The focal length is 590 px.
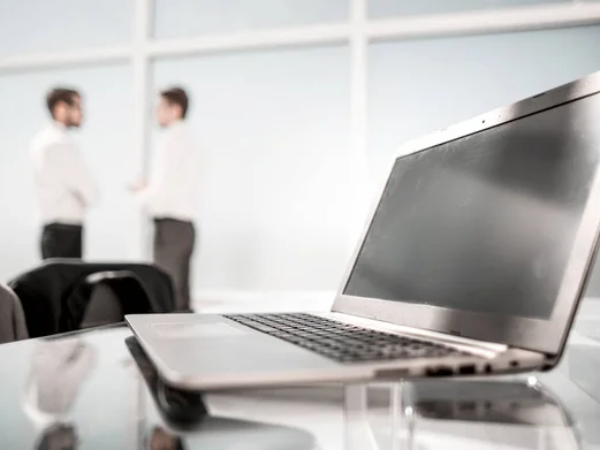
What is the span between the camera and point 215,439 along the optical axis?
0.99ft

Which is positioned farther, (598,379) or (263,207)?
(263,207)

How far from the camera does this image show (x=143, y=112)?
11.9ft

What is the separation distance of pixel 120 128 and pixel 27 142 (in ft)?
2.28

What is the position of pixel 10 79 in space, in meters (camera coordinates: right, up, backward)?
(-1.93, 0.97, -3.88)

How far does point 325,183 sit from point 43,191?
154 cm

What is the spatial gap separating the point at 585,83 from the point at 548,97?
0.12 feet

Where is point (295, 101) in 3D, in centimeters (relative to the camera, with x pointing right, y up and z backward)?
(-3, 72, -345)

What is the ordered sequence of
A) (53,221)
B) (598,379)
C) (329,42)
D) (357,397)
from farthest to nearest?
(329,42)
(53,221)
(598,379)
(357,397)

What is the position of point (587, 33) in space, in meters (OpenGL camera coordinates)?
(1.55, 1.03, -3.22)

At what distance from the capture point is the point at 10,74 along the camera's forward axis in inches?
152

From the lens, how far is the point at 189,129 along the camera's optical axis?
2.87 m

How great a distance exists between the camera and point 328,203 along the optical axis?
11.4 feet

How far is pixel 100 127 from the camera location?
3.70 m

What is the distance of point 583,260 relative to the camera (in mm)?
388

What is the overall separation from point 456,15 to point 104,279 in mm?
2783

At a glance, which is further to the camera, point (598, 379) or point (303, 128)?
point (303, 128)

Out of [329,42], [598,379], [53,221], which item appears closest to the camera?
[598,379]

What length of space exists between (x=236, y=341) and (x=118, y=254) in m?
3.42

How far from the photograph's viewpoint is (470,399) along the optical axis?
41 cm

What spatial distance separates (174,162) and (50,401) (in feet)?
8.28

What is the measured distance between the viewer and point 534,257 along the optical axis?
0.44 m

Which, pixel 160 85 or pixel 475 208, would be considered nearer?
pixel 475 208
